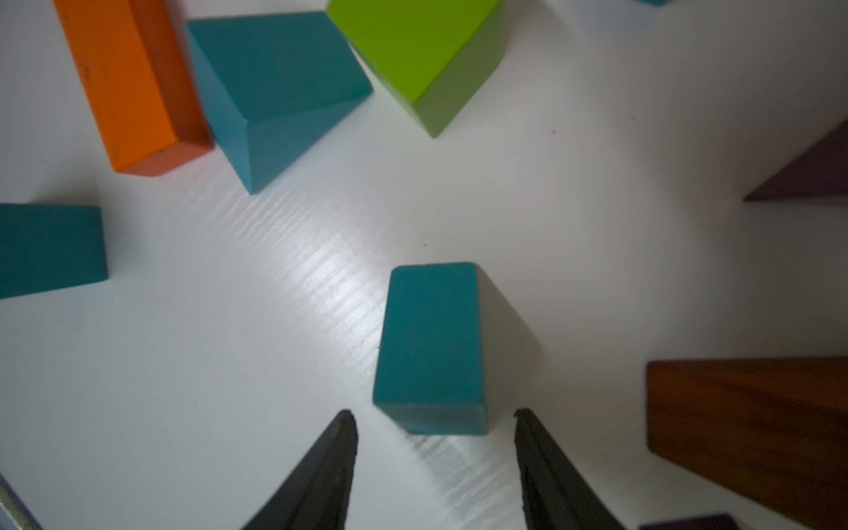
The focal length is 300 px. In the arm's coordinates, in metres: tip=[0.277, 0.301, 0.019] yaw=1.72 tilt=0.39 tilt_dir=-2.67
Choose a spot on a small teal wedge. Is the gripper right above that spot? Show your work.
Small teal wedge: pixel (431, 339)
Spot straight below the gripper: (433, 424)
Gap right in the picture ≈ -0.001 m
Gap up in the picture ≈ 0.029 m
Picture right, in the arm's axes = (cos(yaw), sin(yaw)) = (cos(1.72), sin(1.72)) = (-0.149, 0.989)
Picture up, in the arm's axes = (-sin(yaw), cos(yaw)) = (-0.989, -0.149)
Move = gap right × picture right + gap up × picture up = -0.001 × (-0.149, 0.989) + 0.029 × (-0.989, -0.149) = (-0.029, -0.005) m
Goal = tip + move = (0.277, 0.301) + (-0.029, -0.005) = (0.248, 0.296) m
Length of the move = √((-0.029)² + (-0.005)²) = 0.029 m
Lined up (within 0.02 m)? 0.029 ≥ 0.02, so no
